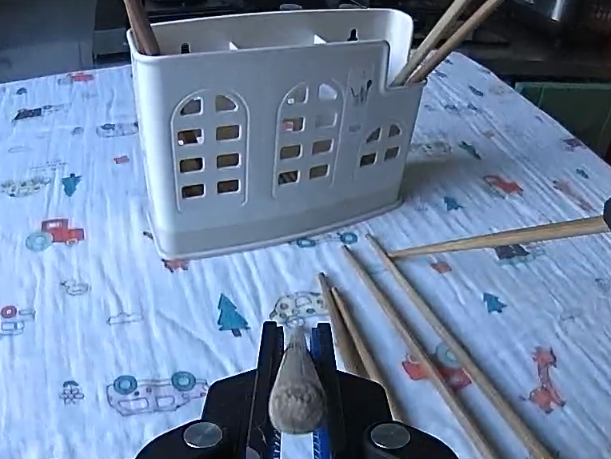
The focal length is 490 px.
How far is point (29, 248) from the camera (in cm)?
31.9
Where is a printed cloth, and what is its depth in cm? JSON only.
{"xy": [1, 319], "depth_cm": 26.9}
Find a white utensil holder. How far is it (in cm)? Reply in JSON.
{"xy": [277, 130], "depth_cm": 29.1}
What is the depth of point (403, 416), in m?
0.247
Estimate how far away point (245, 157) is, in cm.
29.6
